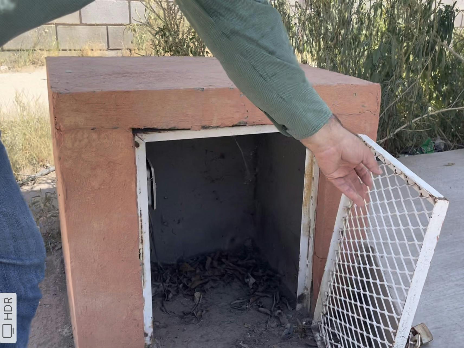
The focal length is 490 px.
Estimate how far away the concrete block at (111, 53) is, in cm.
1053.1
